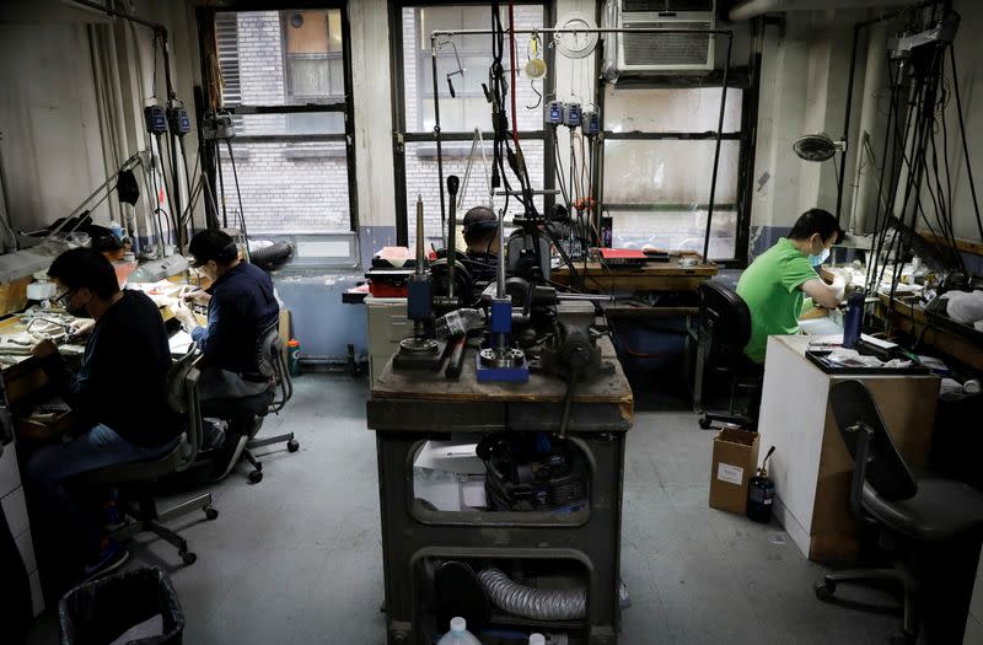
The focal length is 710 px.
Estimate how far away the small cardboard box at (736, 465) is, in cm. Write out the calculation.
Endpoints: (736, 426), (729, 513)
Physical span ≈ 35.7 cm
Span in the image = √((736 − 729)² + (513 − 426)²) = 87 px
Depth = focal length × physical span ÷ span in the image = 710 × 35.7 ÷ 87 = 291.3 cm
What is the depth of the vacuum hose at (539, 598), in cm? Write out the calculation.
Endpoints: (481, 586), (586, 610)
Physical span ≈ 31.6 cm
Span in the image = √((586 − 481)² + (610 − 586)²) = 108 px
Depth = focal length × physical span ÷ span in the image = 710 × 31.6 ÷ 108 = 207.7 cm
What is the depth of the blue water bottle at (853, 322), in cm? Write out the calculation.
Endpoints: (857, 290), (849, 348)
Physical span ≈ 21.7 cm
Span in the image = √((857 − 849)² + (348 − 290)²) = 59 px
Depth = focal length × physical span ÷ span in the image = 710 × 21.7 ÷ 59 = 261.1 cm
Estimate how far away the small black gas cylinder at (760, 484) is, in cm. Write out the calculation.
Endpoints: (771, 446), (765, 523)
Physical span ≈ 31.2 cm
Span in the image = √((771 − 765)² + (523 − 446)²) = 77 px
Depth = focal length × physical span ÷ span in the image = 710 × 31.2 ÷ 77 = 287.7 cm
